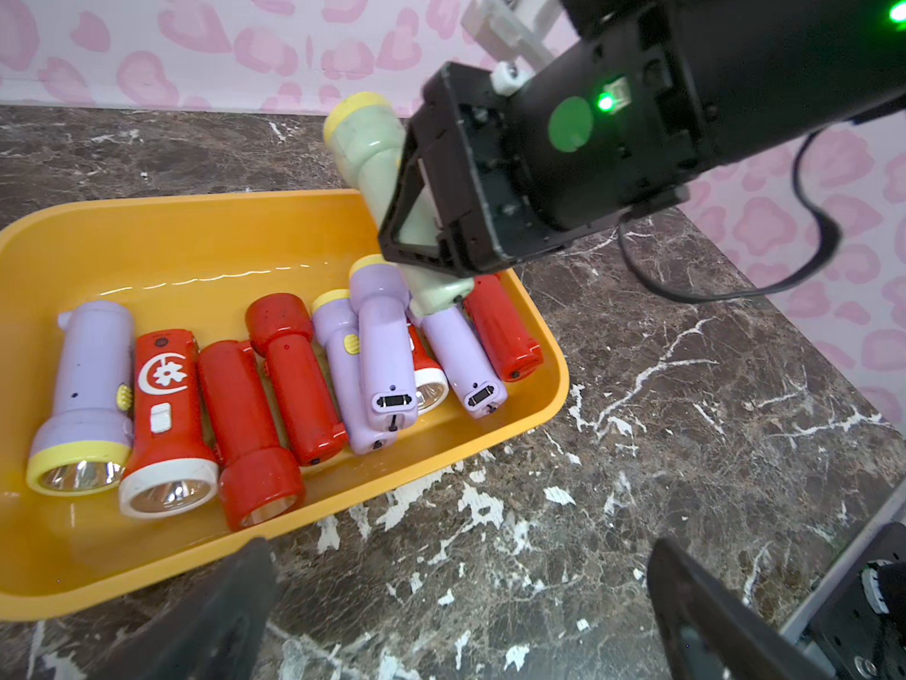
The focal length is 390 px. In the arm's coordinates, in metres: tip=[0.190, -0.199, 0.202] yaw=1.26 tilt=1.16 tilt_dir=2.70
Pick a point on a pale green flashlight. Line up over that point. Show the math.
Pale green flashlight: at (367, 150)
Spot straight below the gripper: (370, 622)
Offset right in the image ≈ -0.048 m
Offset up in the image ≈ 0.179 m
Image right, in the arm's axes = (cos(yaw), sin(yaw)) = (cos(1.26), sin(1.26)) = (0.306, 0.952)
Image up, in the arm's axes = (-sin(yaw), cos(yaw)) = (-0.952, 0.306)
Move = offset right × image right + offset up × image up = -0.048 × (0.306, 0.952) + 0.179 × (-0.952, 0.306) = (-0.185, 0.009) m
Goal = tip + move = (0.190, -0.199) + (-0.185, 0.009) = (0.005, -0.190) m
Distance to move = √((-0.185)² + 0.009²) = 0.185 m
Already lined up (within 0.02 m)? 0.185 ≥ 0.02, so no
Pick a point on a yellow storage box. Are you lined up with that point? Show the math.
Yellow storage box: at (159, 210)
Spot straight below the gripper: (370, 622)
Offset right in the image ≈ -0.195 m
Offset up in the image ≈ 0.228 m
Image right, in the arm's axes = (cos(yaw), sin(yaw)) = (cos(1.26), sin(1.26)) = (0.306, 0.952)
Image up, in the arm's axes = (-sin(yaw), cos(yaw)) = (-0.952, 0.306)
Move = offset right × image right + offset up × image up = -0.195 × (0.306, 0.952) + 0.228 × (-0.952, 0.306) = (-0.277, -0.116) m
Goal = tip + move = (0.190, -0.199) + (-0.277, -0.116) = (-0.087, -0.315) m
Distance to move = √((-0.277)² + (-0.116)²) = 0.300 m
Lined up (within 0.02 m)? 0.300 ≥ 0.02, so no
